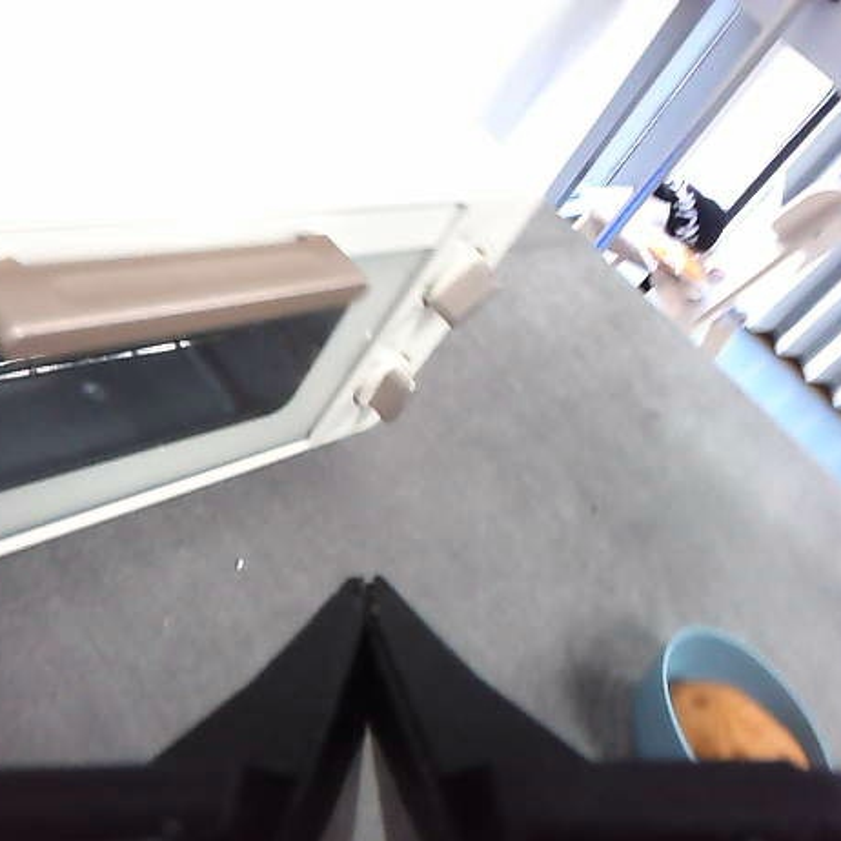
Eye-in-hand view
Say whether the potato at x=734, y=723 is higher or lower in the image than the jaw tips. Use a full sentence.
The potato at x=734, y=723 is lower in the image.
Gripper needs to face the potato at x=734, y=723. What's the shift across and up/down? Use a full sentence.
The planar move that aligns the end effector with the potato at x=734, y=723 is 193 mm right and 223 mm down.
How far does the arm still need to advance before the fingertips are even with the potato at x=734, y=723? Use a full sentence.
The remaining forward travel before the fingers are even with the potato at x=734, y=723 is 252 mm.
